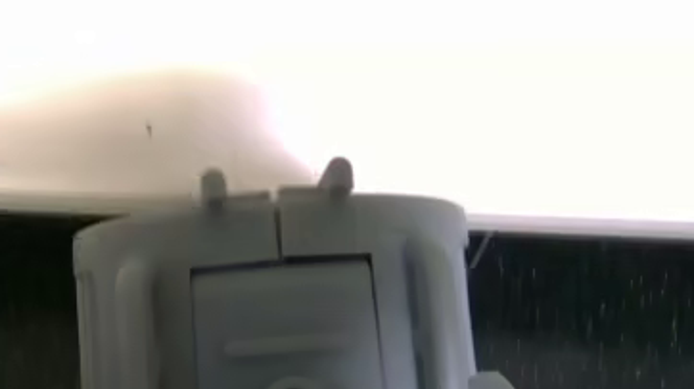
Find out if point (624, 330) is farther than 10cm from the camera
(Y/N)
Y

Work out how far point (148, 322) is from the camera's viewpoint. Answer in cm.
Around 6.7cm

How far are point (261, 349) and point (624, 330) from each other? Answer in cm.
Around 19.2cm

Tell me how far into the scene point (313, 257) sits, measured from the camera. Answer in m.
Around 0.071m

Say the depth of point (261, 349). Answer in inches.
Around 2.6in

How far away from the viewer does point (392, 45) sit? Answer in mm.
Around 160mm

